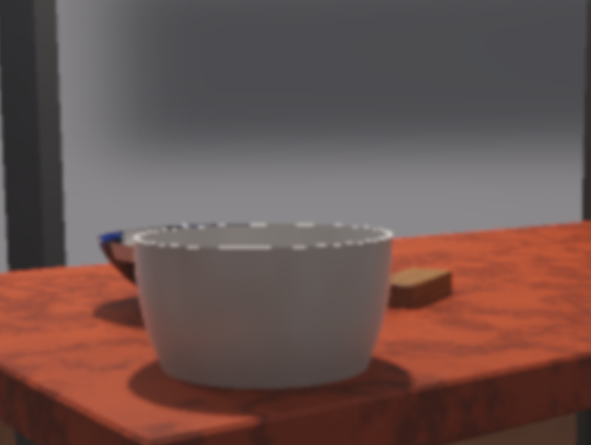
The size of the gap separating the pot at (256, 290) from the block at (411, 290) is 118 mm.
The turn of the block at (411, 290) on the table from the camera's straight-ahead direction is 27°.
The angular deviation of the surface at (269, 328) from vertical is 11°.
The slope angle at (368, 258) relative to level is 89°.
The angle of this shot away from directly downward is 85°.
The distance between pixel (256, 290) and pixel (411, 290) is 235 mm.
